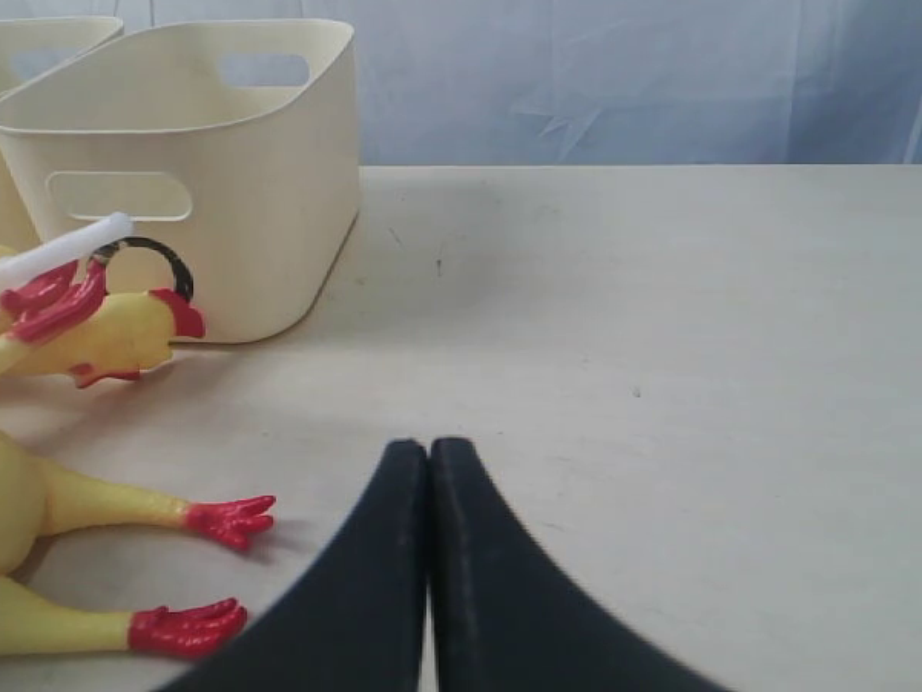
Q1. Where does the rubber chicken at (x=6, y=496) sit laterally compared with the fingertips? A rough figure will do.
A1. Left by 17 centimeters.

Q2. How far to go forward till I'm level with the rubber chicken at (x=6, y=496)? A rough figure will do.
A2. About 16 centimeters.

